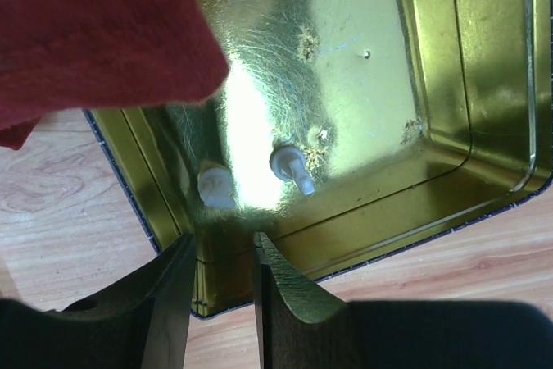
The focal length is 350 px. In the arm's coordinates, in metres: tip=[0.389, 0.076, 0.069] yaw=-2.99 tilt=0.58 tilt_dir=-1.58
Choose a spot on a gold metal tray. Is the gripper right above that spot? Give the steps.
Gold metal tray: at (401, 86)
Going straight down, the gripper lands at: (218, 207)
Offset right in the image ≈ 0.096 m
Offset up in the image ≈ 0.062 m
Image right, in the arm's axes = (cos(yaw), sin(yaw)) = (cos(-2.99), sin(-2.99)) = (-0.989, -0.151)
Image up, in the arm's axes = (-sin(yaw), cos(yaw)) = (0.151, -0.989)
Move = offset right * image right + offset up * image up = 0.096 * (-0.989, -0.151) + 0.062 * (0.151, -0.989) = (-0.086, -0.076) m
Target = tip + move = (0.389, 0.076) + (-0.086, -0.076) = (0.303, 0.000) m
Length of the move = sqrt((-0.086)^2 + (-0.076)^2) = 0.115 m
Lined up (within 0.02 m)? 0.115 >= 0.02, so no
